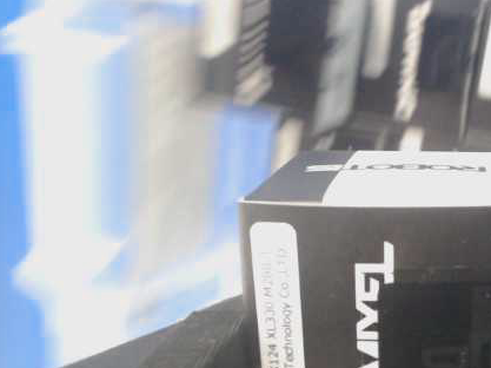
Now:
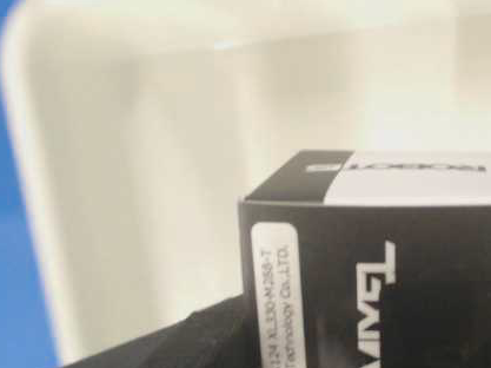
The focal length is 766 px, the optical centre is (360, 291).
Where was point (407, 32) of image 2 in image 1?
out of view
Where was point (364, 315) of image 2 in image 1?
moved
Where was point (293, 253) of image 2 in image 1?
moved
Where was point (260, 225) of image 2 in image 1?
moved
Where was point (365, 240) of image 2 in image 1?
moved
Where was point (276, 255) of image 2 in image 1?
moved
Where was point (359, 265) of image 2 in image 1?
moved
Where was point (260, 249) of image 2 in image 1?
moved
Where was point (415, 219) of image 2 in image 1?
moved
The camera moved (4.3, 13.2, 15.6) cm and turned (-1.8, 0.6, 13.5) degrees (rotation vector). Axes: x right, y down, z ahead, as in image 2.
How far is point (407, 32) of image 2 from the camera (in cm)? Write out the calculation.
Match in image 1: out of view, so can't triangulate
Depth ≈ 25.3 cm
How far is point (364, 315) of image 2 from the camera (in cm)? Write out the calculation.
Match in image 1: it moved, so can't triangulate
Depth ≈ 12.7 cm
